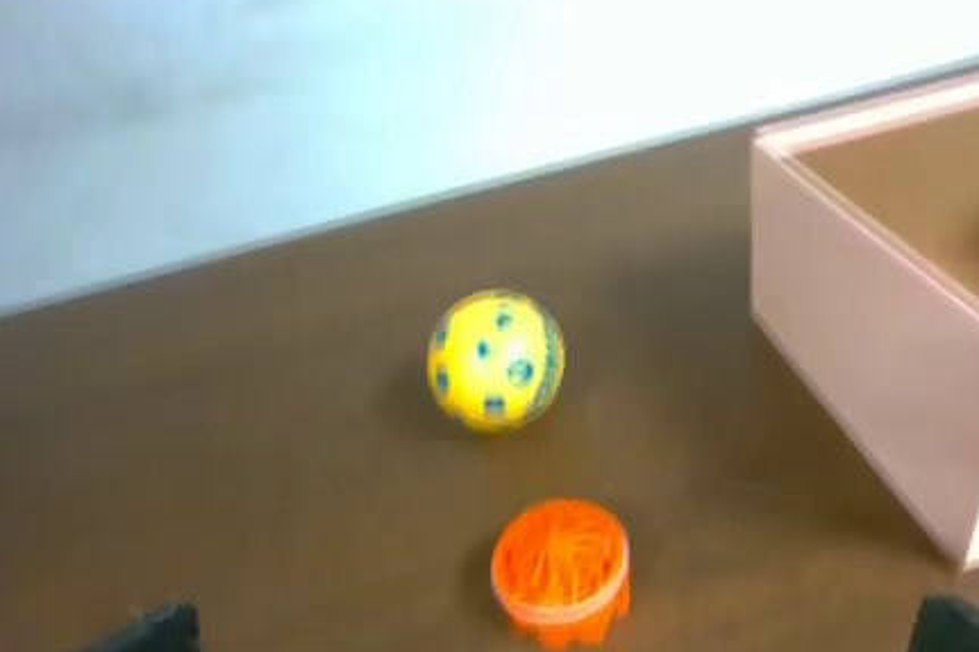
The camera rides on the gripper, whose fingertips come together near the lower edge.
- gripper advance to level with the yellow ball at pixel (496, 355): 23.2 cm
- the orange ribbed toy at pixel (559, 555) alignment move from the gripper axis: Left by 0.2 cm, down by 10.7 cm
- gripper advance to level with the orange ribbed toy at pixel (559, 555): 14.7 cm
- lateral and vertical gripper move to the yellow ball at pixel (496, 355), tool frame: Left by 3.2 cm, down by 6.4 cm
